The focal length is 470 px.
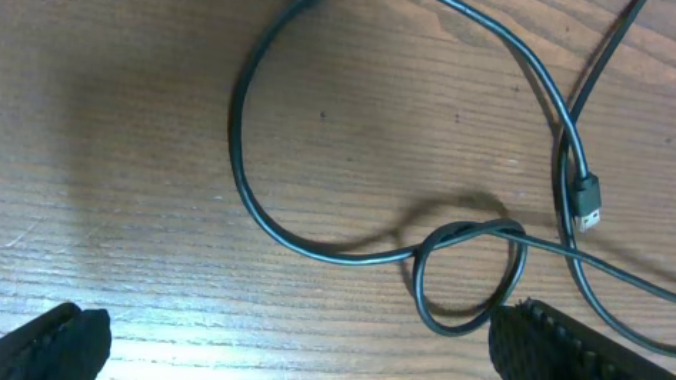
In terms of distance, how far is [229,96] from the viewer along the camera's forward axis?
0.18 metres

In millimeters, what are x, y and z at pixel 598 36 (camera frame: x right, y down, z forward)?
(139, -83, 256)

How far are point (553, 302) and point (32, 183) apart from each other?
0.25 metres

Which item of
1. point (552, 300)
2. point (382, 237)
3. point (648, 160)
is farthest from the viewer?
point (648, 160)

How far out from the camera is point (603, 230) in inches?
10.30

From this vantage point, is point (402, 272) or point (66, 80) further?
point (402, 272)

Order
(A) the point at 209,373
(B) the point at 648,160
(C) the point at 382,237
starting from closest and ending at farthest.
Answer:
(A) the point at 209,373, (C) the point at 382,237, (B) the point at 648,160

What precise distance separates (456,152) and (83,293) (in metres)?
0.17

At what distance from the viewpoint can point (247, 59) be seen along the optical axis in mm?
184

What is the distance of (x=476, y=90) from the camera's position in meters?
0.23

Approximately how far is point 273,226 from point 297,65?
0.07 m

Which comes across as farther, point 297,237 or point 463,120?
point 463,120

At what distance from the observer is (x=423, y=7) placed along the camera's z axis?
0.703 ft

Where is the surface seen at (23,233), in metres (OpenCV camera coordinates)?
(-0.111, 0.016, 0.155)

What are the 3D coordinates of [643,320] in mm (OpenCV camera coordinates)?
(170, 73, 276)

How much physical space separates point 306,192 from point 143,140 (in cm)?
6.8

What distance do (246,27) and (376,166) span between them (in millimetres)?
81

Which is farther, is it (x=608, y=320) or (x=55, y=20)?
(x=608, y=320)

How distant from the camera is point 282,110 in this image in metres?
0.19

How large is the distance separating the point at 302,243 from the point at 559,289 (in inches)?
5.65

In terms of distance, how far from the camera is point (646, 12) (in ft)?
0.88

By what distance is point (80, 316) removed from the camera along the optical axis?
0.09 metres

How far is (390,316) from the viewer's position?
8.42 inches
